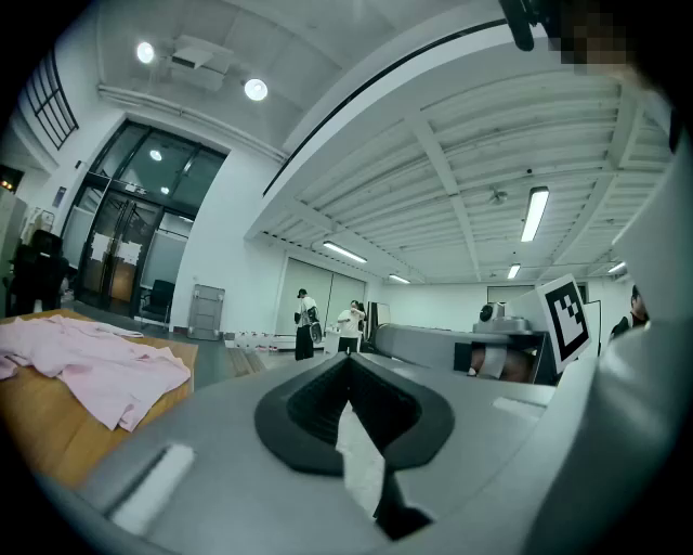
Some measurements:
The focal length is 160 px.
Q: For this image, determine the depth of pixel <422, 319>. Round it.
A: 197 in.
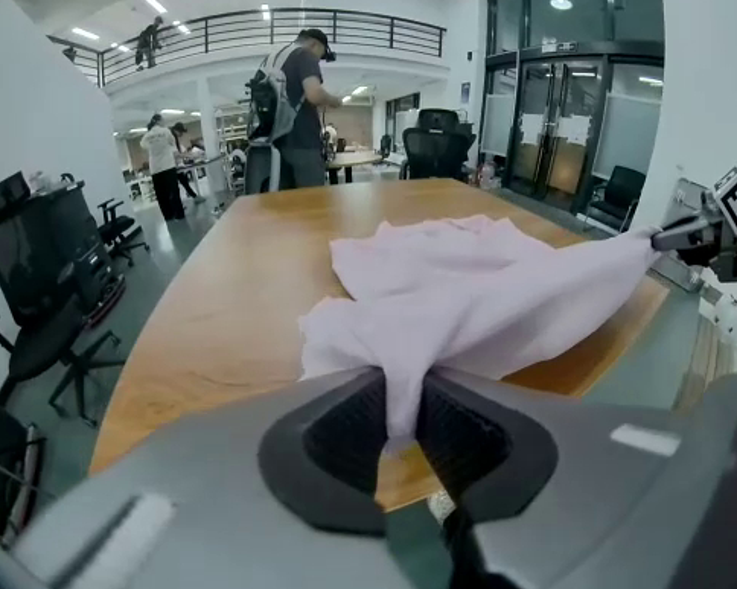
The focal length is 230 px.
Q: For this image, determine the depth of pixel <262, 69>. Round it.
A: 34 in.
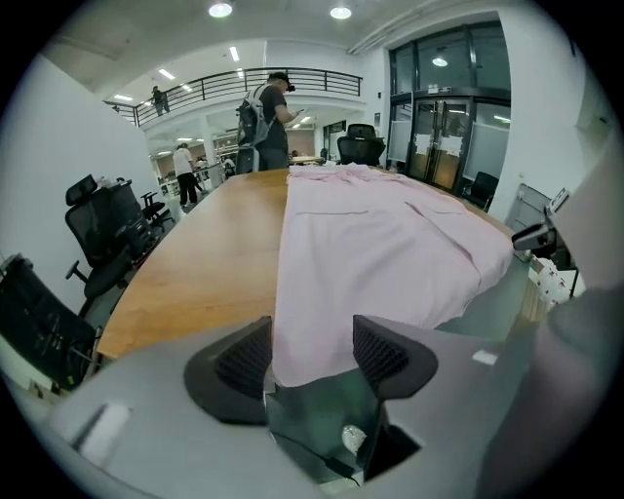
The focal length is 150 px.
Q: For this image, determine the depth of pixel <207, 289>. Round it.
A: 6 in.
